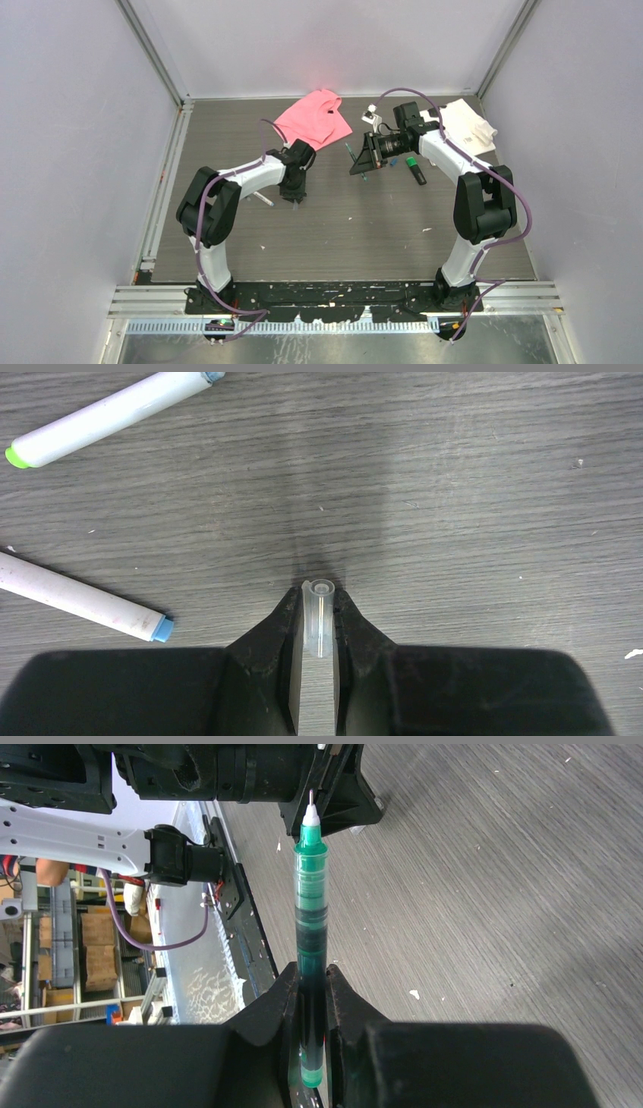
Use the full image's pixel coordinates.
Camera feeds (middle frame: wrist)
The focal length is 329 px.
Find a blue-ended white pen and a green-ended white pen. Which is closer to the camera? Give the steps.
Blue-ended white pen: at (76, 603), depth ≈ 13.7 cm
Green-ended white pen: at (106, 416), depth ≈ 10.0 cm
Depths: 10.0 < 13.7
Answer: green-ended white pen
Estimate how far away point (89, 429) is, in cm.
10.2
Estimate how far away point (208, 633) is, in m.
0.163
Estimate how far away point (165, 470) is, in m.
0.117
